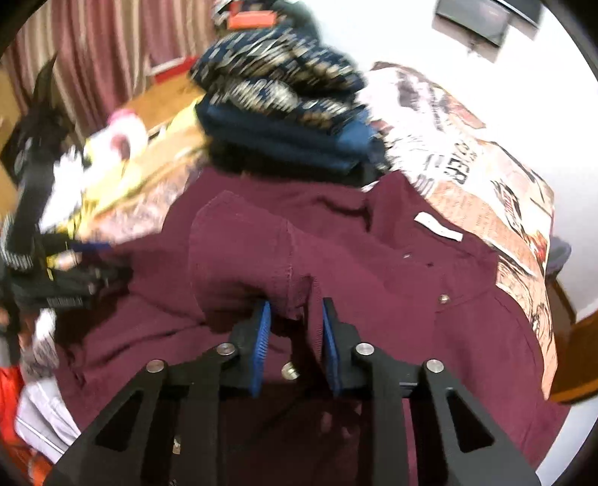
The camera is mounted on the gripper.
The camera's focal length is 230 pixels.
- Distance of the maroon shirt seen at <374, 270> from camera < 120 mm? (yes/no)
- No
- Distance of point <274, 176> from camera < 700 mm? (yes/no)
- Yes
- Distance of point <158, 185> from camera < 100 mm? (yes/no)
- No
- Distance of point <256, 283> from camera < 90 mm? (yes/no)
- No
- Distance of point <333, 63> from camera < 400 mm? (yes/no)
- Yes
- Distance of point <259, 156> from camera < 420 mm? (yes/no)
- Yes
